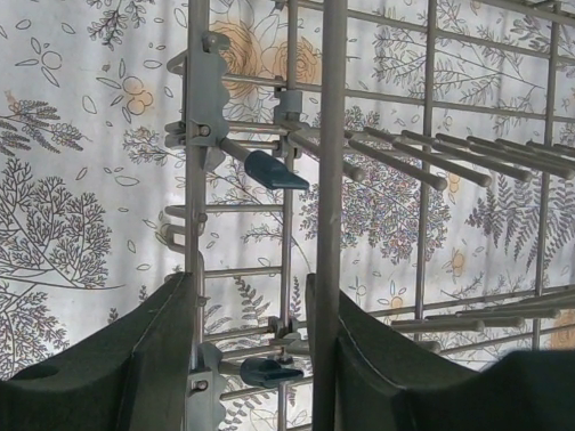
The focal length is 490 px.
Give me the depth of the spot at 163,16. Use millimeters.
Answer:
233 millimeters
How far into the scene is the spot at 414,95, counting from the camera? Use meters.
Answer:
0.318 meters
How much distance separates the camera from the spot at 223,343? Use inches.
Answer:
10.5 inches
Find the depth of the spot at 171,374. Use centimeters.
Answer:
10.3 centimeters
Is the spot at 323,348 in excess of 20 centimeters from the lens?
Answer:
no
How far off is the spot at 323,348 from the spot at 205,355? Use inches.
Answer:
3.0 inches
